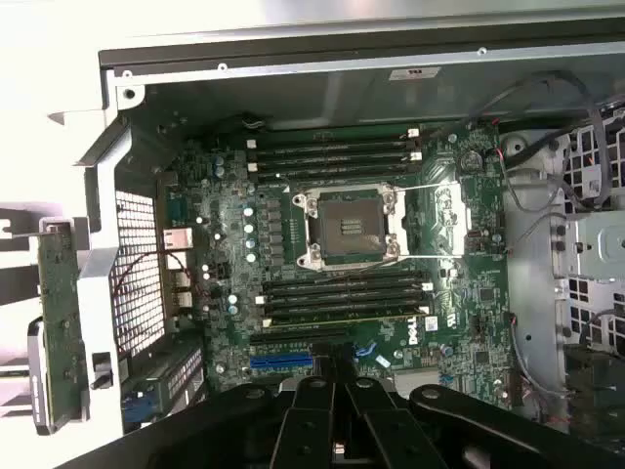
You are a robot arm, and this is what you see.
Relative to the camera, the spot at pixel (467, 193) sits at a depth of 35.2 cm.
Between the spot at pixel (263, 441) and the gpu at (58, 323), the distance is 27.7 cm.
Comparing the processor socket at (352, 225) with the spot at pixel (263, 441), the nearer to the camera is the spot at pixel (263, 441).
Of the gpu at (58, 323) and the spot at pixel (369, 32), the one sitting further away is the gpu at (58, 323).
